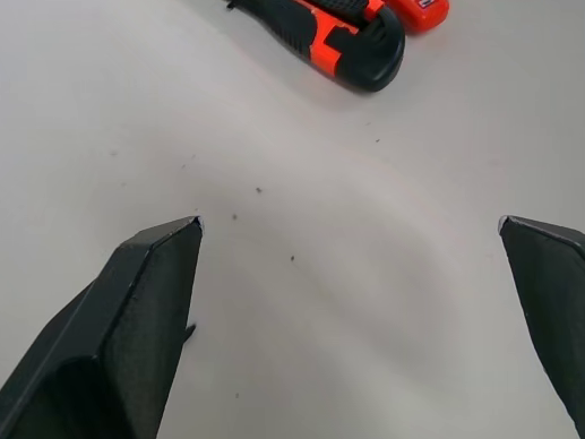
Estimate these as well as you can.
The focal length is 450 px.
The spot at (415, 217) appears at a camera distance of 15.5 centimetres.
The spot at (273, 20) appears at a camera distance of 17.6 centimetres.
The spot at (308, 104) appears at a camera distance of 17.0 centimetres.
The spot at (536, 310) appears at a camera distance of 8.5 centimetres.
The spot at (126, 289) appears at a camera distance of 6.8 centimetres.
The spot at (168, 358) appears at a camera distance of 8.2 centimetres.
